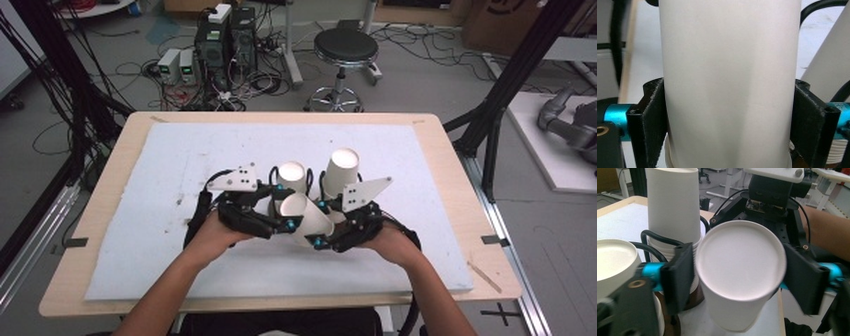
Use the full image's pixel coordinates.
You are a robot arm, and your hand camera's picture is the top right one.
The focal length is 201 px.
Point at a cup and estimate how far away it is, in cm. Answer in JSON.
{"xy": [730, 75], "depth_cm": 7.4}
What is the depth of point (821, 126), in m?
0.077
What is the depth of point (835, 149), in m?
0.169
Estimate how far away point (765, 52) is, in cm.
7.2
